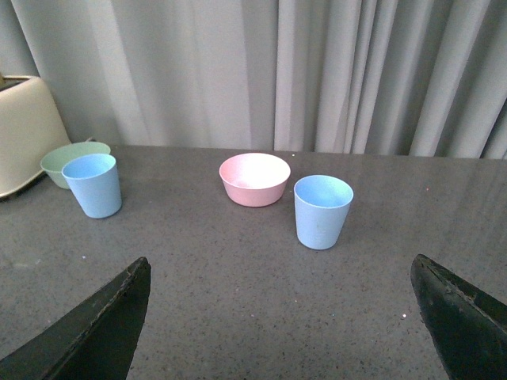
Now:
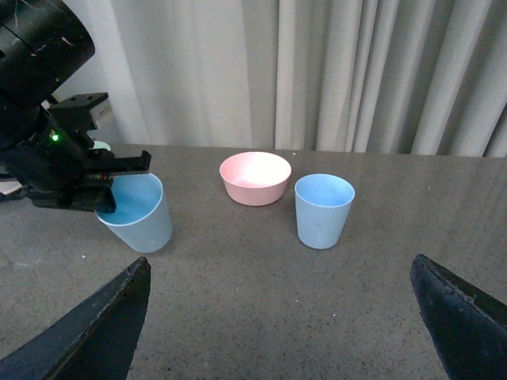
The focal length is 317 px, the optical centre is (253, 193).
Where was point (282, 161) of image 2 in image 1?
[281, 162]
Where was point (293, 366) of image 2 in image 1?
[292, 365]
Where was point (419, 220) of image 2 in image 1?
[417, 221]
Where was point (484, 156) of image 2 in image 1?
[481, 157]
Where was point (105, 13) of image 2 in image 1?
[106, 15]
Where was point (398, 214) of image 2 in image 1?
[397, 215]
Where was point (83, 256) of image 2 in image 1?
[83, 257]
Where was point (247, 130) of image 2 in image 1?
[246, 131]
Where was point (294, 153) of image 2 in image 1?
[293, 154]
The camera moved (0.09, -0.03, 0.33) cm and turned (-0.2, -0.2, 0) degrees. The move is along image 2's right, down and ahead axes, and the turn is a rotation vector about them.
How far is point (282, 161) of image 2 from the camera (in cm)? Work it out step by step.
Match in image 1: (281, 162)
Lens distortion: small
With the camera's turn undone = (281, 162) rotated by (0.2, 0.2, 0) degrees = (282, 161)
Parallax in x = 282 - 282 = 0 px, too small to triangulate
Estimated depth ≈ 56.4 cm
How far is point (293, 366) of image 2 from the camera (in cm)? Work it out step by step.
Match in image 1: (292, 365)
Lens distortion: small
With the camera's turn undone = (292, 365) rotated by (0.2, 0.2, 0) degrees = (293, 364)
Parallax in y = 364 - 366 = -2 px, too small to triangulate
Estimated depth ≈ 30.6 cm
